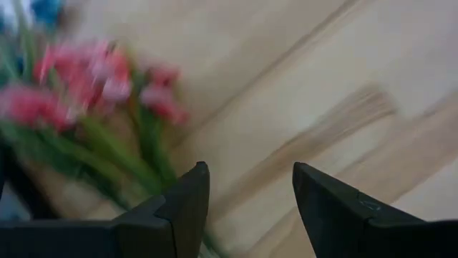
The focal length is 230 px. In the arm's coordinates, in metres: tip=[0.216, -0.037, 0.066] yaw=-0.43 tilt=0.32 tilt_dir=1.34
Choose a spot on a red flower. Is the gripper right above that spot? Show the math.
Red flower: at (31, 106)
Spot straight below the gripper: (250, 151)
Error right in the picture ≈ -0.135 m
Error up in the picture ≈ 0.034 m
Picture right, in the arm's axes = (cos(yaw), sin(yaw)) = (cos(-0.43), sin(-0.43)) = (0.909, -0.417)
Picture up, in the arm's axes = (-sin(yaw), cos(yaw)) = (0.417, 0.909)
Move = error right × picture right + error up × picture up = -0.135 × (0.909, -0.417) + 0.034 × (0.417, 0.909) = (-0.109, 0.087) m
Goal = tip + move = (0.216, -0.037) + (-0.109, 0.087) = (0.107, 0.050) m
Length of the move = √((-0.109)² + 0.087²) = 0.139 m
Lined up (within 0.02 m)? 0.139 ≥ 0.02, so no
